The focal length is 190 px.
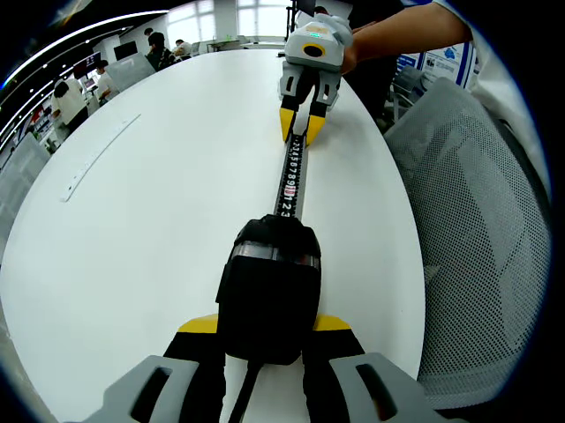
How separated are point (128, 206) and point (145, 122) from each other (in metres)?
0.278

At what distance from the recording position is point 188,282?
15.3 centimetres

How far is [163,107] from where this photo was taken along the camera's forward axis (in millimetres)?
366

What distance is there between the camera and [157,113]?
34.7 centimetres

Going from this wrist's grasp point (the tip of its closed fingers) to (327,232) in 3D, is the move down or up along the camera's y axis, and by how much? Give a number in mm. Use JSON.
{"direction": "up", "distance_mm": 50}

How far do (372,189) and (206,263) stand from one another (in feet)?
0.680

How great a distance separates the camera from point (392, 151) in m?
0.270

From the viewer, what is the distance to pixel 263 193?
202 millimetres

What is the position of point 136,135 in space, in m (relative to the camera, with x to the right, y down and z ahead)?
(-0.298, -0.194, 0.299)

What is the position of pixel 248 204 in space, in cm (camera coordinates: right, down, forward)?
(-2.5, -2.0, 19.5)

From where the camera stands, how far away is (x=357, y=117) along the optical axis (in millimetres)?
305

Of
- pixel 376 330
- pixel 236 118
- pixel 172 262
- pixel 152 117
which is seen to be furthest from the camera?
pixel 152 117

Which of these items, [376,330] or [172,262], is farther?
[172,262]

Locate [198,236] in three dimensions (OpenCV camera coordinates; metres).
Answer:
(-0.073, 0.013, 0.176)

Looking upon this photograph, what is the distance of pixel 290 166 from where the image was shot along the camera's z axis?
21.8 centimetres

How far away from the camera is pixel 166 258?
0.536 ft

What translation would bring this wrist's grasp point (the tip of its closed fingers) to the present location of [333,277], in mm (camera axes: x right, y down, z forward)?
(50, -11, 40)

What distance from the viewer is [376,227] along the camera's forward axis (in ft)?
0.589

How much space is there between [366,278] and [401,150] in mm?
244

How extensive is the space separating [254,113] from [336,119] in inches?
5.96

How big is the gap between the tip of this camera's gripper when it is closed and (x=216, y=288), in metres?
0.062

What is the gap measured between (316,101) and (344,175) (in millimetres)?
114

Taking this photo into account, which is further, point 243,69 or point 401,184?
point 243,69

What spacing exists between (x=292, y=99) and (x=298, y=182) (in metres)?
0.131

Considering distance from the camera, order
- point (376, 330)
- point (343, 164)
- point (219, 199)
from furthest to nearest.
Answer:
point (343, 164) → point (219, 199) → point (376, 330)

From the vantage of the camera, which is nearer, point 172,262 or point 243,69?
point 172,262

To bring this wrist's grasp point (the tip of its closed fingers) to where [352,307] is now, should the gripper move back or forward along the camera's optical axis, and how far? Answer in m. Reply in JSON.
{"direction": "forward", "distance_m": 0.025}
